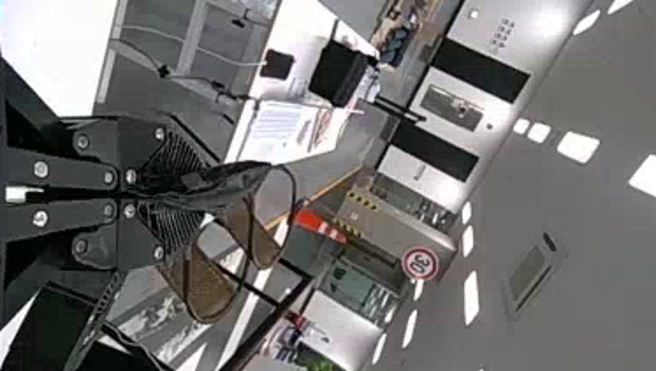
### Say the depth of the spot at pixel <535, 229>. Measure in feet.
It's roughly 14.6 ft from the lens.

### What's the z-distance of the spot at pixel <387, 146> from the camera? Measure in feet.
About 33.0 ft from the camera.

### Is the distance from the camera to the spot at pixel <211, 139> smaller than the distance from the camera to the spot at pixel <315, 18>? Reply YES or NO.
NO.

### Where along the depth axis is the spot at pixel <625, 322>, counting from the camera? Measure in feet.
Roughly 7.5 ft from the viewpoint.

